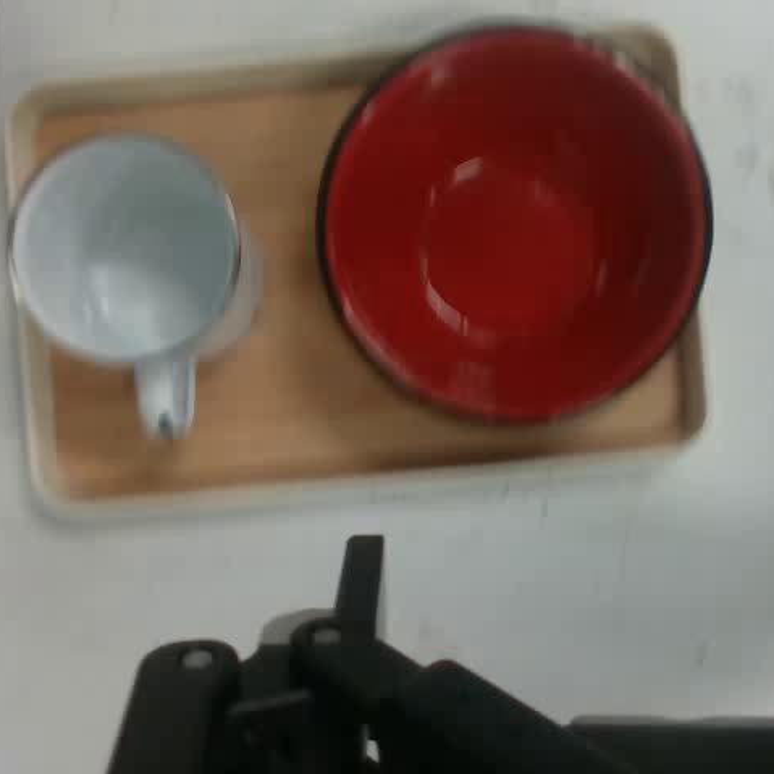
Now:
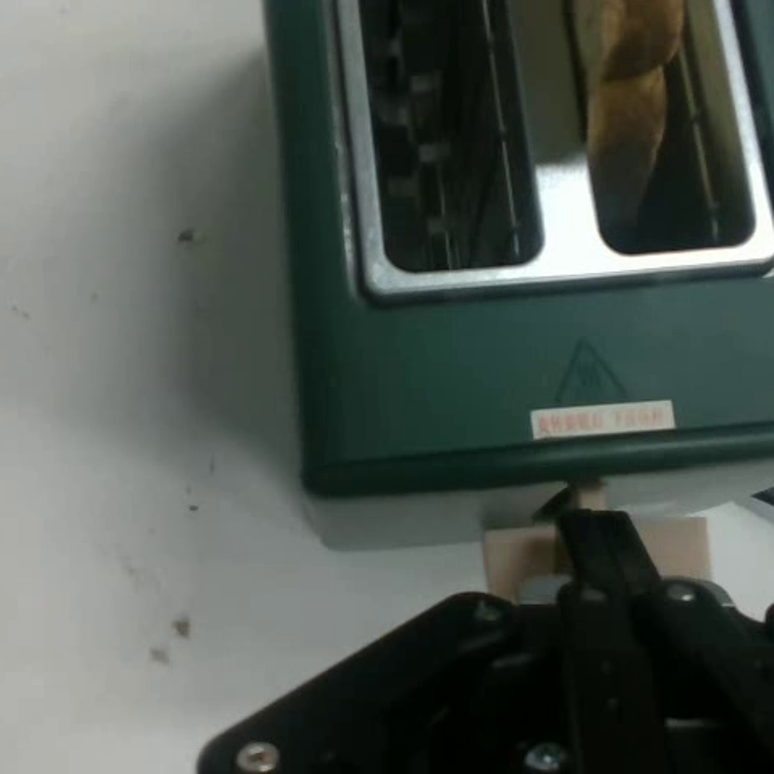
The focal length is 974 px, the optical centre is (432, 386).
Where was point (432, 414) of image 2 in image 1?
out of view
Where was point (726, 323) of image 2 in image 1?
out of view
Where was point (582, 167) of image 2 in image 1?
out of view
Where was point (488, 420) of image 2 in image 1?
out of view
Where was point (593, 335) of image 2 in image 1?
out of view
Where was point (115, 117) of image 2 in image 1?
out of view
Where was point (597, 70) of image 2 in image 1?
out of view
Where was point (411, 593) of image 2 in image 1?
out of view
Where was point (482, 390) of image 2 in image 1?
out of view
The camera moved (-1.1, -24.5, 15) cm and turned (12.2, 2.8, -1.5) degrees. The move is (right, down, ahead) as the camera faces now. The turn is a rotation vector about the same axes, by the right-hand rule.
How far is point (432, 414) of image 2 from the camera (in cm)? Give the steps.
In image 1: out of view, so can't triangulate
Estimated depth ≈ 20.4 cm
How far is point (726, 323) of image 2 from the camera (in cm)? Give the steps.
In image 1: out of view, so can't triangulate
Estimated depth ≈ 21.3 cm
